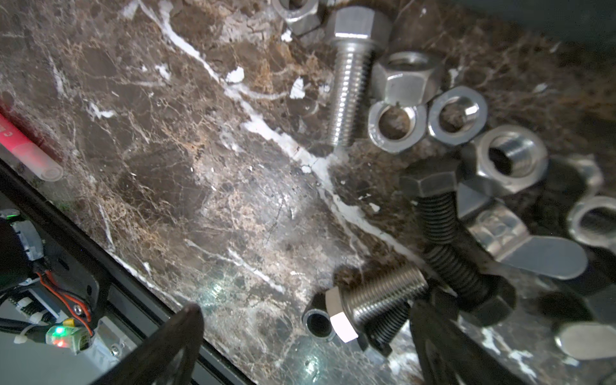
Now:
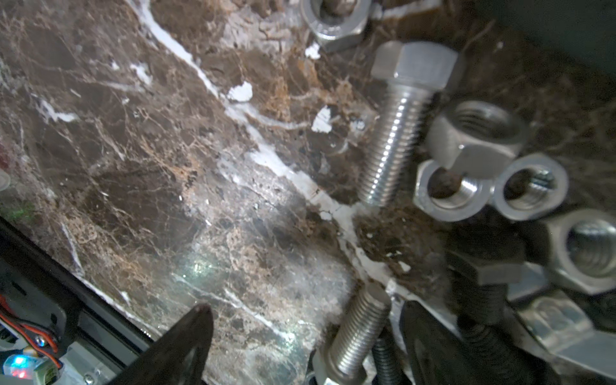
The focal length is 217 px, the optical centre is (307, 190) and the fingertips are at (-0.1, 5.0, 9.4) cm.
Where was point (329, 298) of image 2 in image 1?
[315, 246]
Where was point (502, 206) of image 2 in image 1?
[438, 134]
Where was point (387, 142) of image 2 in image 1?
[342, 90]
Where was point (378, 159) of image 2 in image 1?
[337, 106]
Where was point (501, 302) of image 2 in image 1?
[452, 221]
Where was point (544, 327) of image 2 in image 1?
[488, 235]
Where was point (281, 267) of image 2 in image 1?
[273, 221]
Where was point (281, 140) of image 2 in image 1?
[267, 109]
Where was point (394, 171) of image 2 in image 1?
[350, 114]
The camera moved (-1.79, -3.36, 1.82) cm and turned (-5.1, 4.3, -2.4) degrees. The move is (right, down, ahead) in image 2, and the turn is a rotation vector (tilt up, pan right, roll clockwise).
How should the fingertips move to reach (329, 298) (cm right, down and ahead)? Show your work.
In image 1: (315, 246)
Lens distortion: small
Corrected for the turn = (315, 246) rotated by (5.1, -4.3, 2.4) degrees = (297, 226)
Parallax in y = 226 - 298 = -72 px
Pixels from centre = 226 - 190 = 36 px
Depth = (focal length * move down - pixels from centre * move ahead) / parallax = (217 * (-3.36) - 36 * 1.82) / (-72) = (-729.12 - 65.52) / (-72) = -794.64 / (-72) = 11.0 cm
Right of the camera ~ 1.1 cm
Down from the camera ~ 5.1 cm
Offset = (right, down, depth) - fingertips = (1.1, 5.1, 11.0) - (-0.1, 5.0, 9.4) = (1.2, 0.1, 1.6) cm
Between the fingers? maybe
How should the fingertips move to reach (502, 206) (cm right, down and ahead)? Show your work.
In image 1: (438, 134)
Lens distortion: small
Corrected for the turn = (438, 134) rotated by (5.1, -4.3, 2.4) degrees = (422, 121)
Parallax in y = 121 - 206 = -85 px
Pixels from centre = 121 - 190 = -69 px
Depth = (focal length * move down - pixels from centre * move ahead) / parallax = (217 * (-3.36) - (-69) * 1.82) / (-85) = (-729.12 - (-125.58)) / (-85) = -603.54 / (-85) = 7.1 cm
Right of the camera = (x - centre x) * depth / focal length = (502 - 307) * 7.1 / 217 = 6.4 cm
Down from the camera = (y - centre y) * depth / focal length = (206 - 190) * 7.1 / 217 = 0.5 cm
Offset = (right, down, depth) - fingertips = (6.4, 0.5, 7.1) - (-0.1, 5.0, 9.4) = (6.5, -4.5, -2.3) cm
Between the fingers? no
